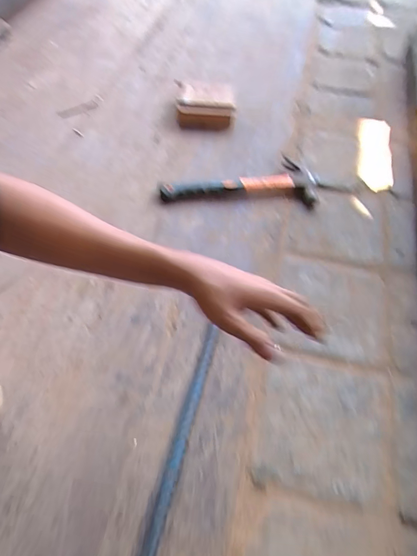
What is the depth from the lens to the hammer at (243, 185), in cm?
79.0
